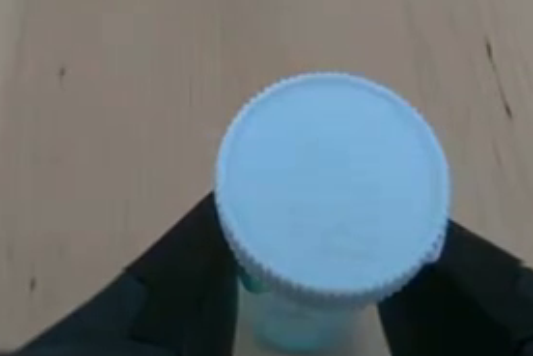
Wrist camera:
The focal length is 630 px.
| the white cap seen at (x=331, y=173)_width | 2.6 cm. |
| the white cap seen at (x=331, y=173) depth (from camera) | 7.0 cm. |
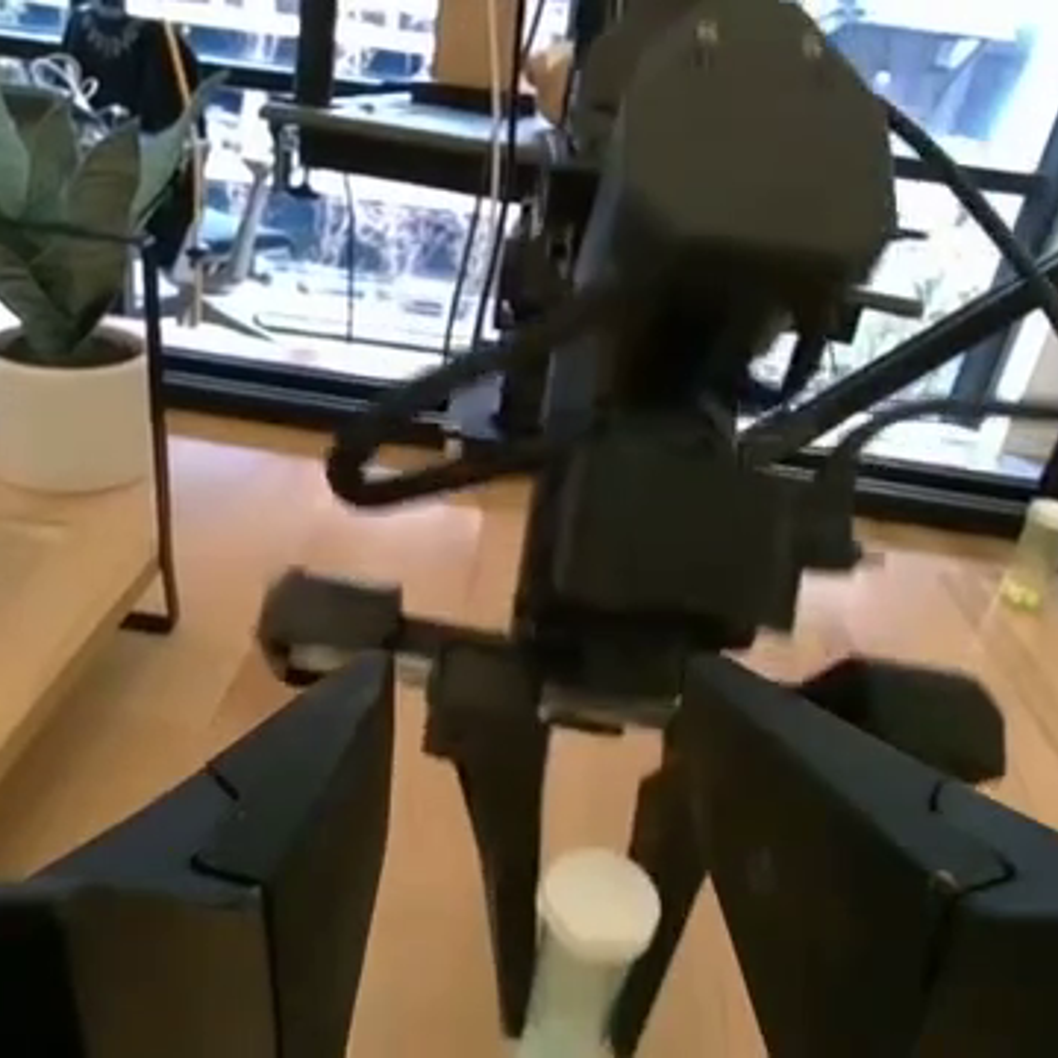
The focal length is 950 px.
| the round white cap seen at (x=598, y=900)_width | 2.8 cm. |
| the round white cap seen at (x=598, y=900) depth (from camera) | 21.1 cm. |
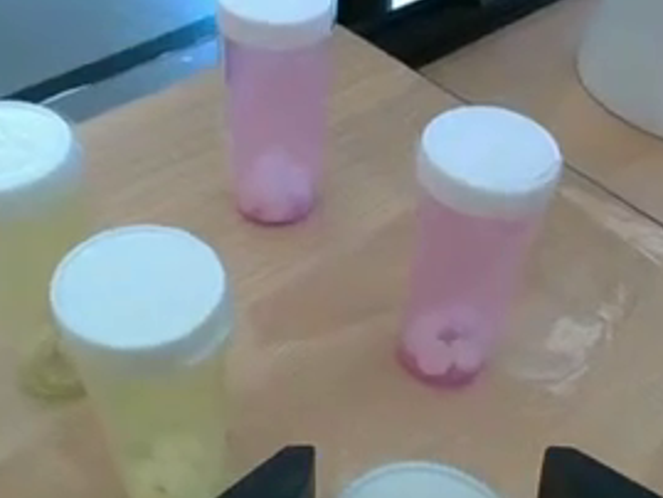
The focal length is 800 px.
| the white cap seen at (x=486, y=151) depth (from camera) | 14.9 cm. |
